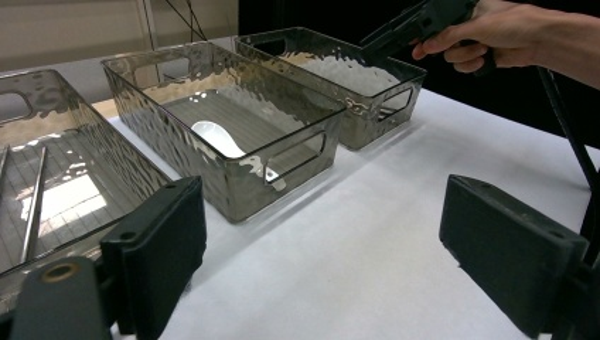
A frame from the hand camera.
Could you estimate how far point (x=559, y=237) is from the camera in centimeters? Digits only. 6.2
Could you estimate how far point (x=142, y=40) is from the camera in centimeters? Digits only. 123.9
Could you estimate how far point (x=171, y=206) is from the camera in centimeters? Digits only. 7.7
Could you estimate how far point (x=395, y=81) is from the camera in centimeters? Digits only. 47.3
